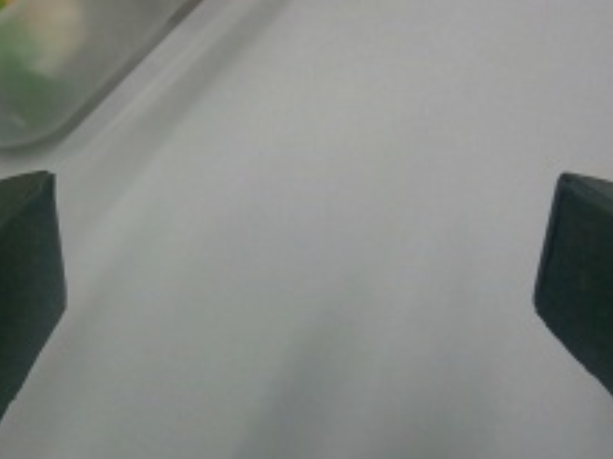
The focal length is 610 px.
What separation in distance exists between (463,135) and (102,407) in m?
0.126

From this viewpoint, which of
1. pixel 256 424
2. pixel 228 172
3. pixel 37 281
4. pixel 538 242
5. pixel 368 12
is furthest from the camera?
pixel 368 12

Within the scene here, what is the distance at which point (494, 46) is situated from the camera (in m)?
0.208

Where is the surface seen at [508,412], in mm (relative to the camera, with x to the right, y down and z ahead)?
(44, 40, 138)

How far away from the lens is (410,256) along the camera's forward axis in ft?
0.532

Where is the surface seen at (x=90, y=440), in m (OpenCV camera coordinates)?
(-0.050, 0.049, 0.138)

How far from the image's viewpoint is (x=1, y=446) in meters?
0.138

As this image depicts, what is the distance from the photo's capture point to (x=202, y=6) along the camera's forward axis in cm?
23.2

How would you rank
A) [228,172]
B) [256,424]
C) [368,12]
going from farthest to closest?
[368,12]
[228,172]
[256,424]

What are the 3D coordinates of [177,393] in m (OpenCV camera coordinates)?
(-0.031, 0.039, 0.144)

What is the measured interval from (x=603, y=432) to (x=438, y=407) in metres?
0.034

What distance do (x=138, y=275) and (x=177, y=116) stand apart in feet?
0.200

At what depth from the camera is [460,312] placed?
0.152m

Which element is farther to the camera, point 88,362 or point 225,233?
point 225,233

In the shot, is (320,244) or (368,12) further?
(368,12)

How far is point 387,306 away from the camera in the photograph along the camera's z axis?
154 mm

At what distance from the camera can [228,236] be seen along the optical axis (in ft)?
0.556

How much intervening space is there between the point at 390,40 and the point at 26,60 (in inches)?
4.69

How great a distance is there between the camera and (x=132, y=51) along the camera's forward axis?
0.206 meters

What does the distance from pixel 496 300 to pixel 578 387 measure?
0.086ft

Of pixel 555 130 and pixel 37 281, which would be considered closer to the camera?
pixel 37 281

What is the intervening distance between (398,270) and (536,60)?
93 mm

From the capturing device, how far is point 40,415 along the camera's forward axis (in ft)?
0.466
